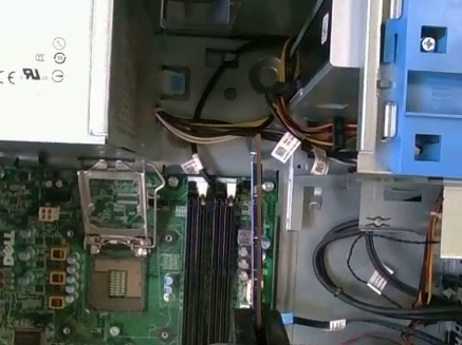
Can you tell me which is farther away, the blue drive bracket or the CPU socket? Answer in JSON.
Answer:
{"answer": "CPU socket"}
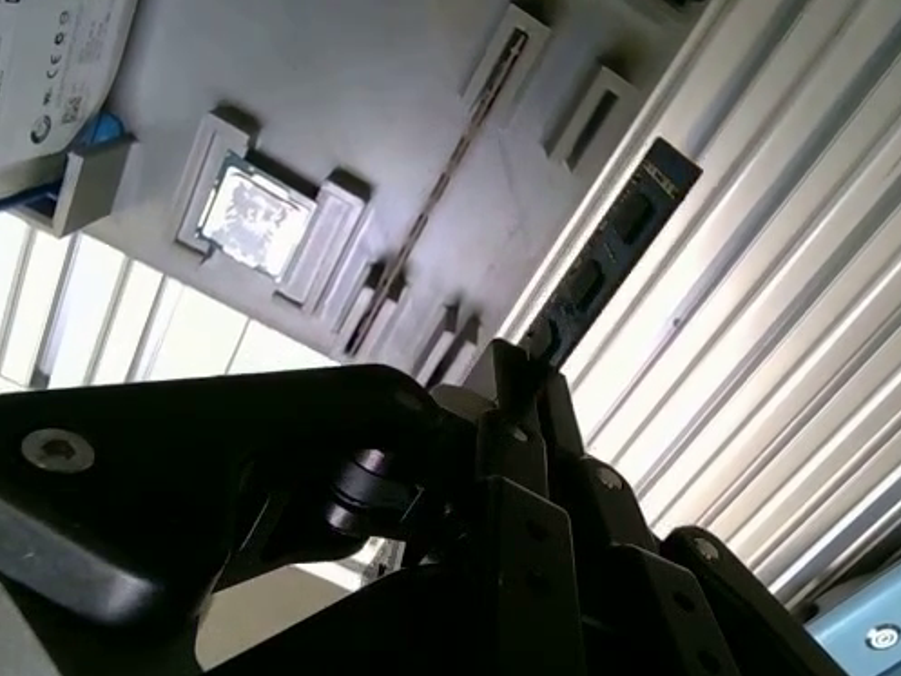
Can you tell me which is farther away, the ram or the thin brown strip? Answer in JSON.
Answer:
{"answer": "thin brown strip"}
